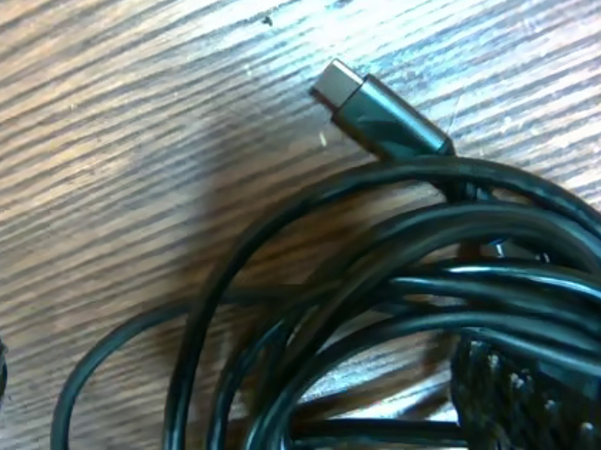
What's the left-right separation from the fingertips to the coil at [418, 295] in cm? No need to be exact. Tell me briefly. From here, 4 cm to the right.
